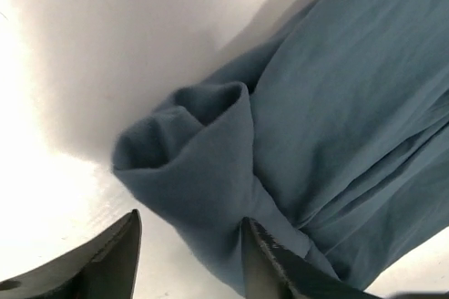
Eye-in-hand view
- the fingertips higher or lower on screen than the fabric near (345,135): Lower.
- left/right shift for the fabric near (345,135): Right: 7.8 centimetres.
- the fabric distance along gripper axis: 5.5 centimetres.
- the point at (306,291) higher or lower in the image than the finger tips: Lower.
